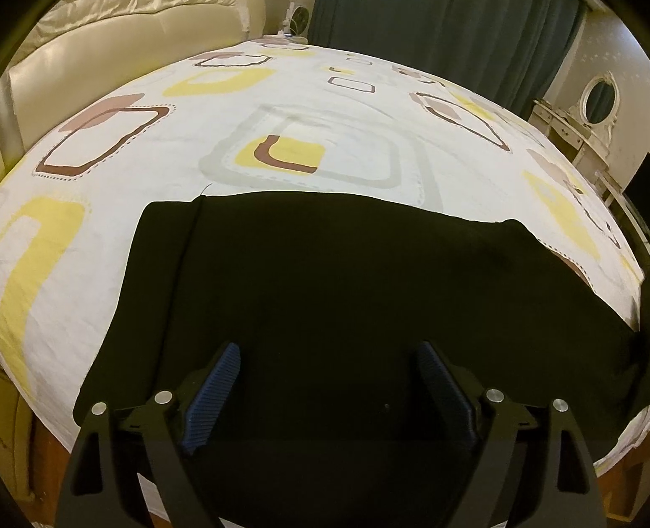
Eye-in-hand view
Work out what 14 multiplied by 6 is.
14 multiplied by 6 is 84.
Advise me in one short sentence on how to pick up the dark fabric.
Pinch a single edge of the fabric gently and lift it slowly so the sheet beneath isn't pulled along.
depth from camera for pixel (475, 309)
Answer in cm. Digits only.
13.5
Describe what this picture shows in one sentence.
A dark piece of fabric lies on a bed with a patterned white sheet, with two gripper fingers in front of it and a curtain and an oval mirror in the background.
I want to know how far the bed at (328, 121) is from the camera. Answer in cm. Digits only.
30.8
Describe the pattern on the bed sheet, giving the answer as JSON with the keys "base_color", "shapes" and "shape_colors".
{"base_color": "white", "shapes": "rounded rectangles and curved bands", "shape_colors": ["yellow", "brown", "gray"]}
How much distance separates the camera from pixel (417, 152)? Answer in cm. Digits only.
29.3
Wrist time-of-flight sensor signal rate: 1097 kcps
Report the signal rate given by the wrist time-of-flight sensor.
The sensor's signal rate is 1097 kcps.
